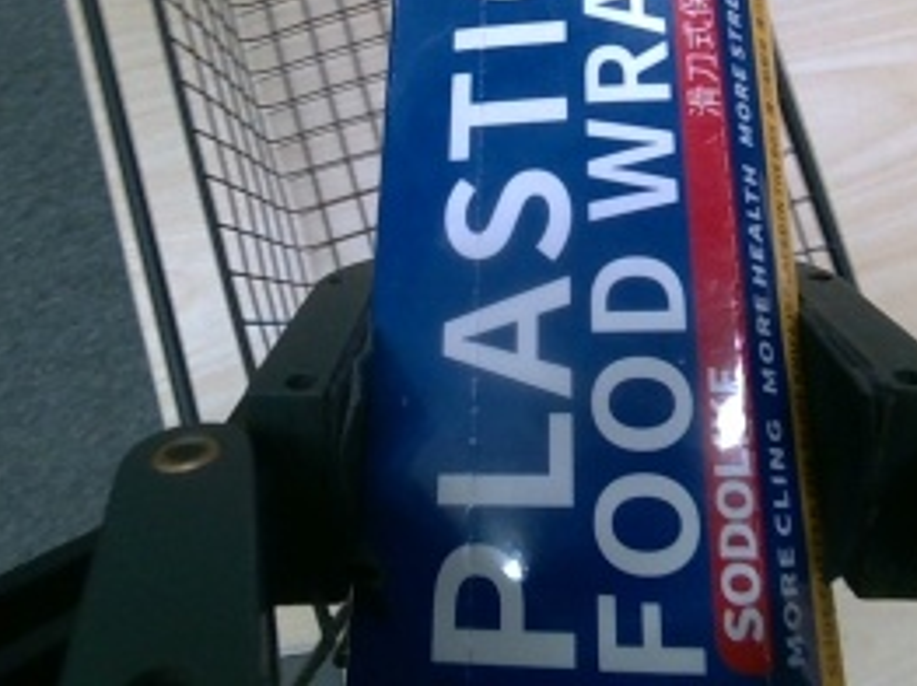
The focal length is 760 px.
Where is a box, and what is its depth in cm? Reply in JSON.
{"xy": [589, 540], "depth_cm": 7.3}
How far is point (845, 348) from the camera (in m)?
0.076
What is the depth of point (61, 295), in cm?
94.4
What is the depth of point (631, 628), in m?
0.071
